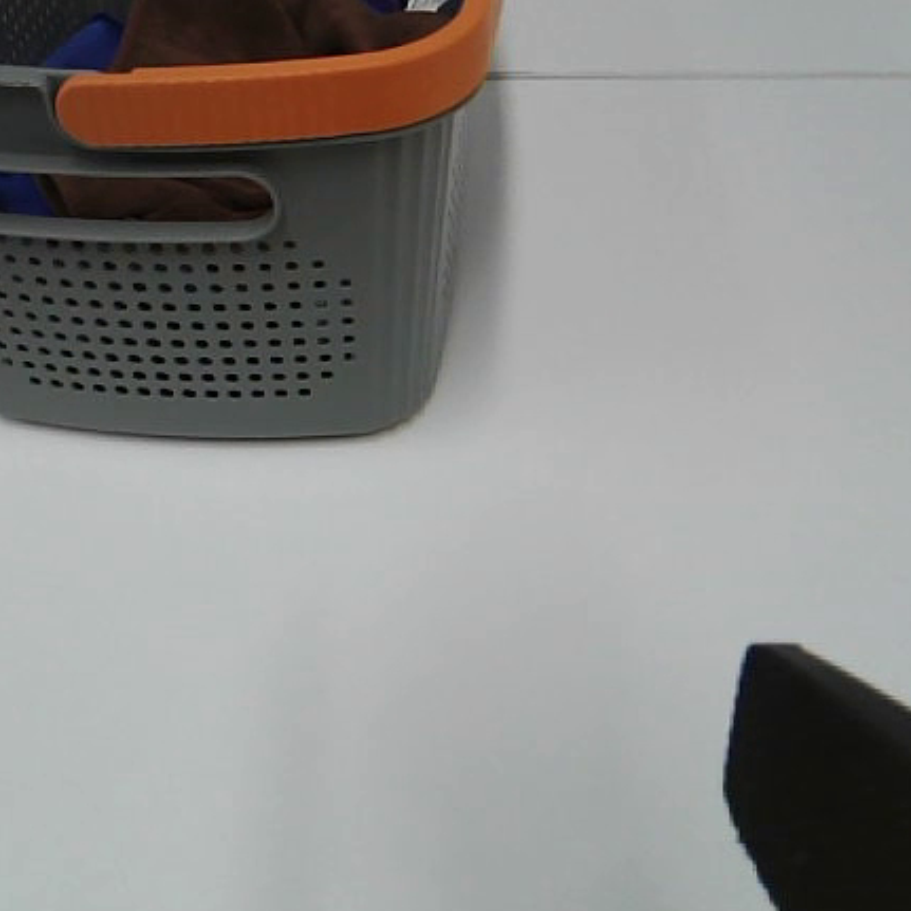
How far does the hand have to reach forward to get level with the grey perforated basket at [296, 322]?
About 321 millimetres.
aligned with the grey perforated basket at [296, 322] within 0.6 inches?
no
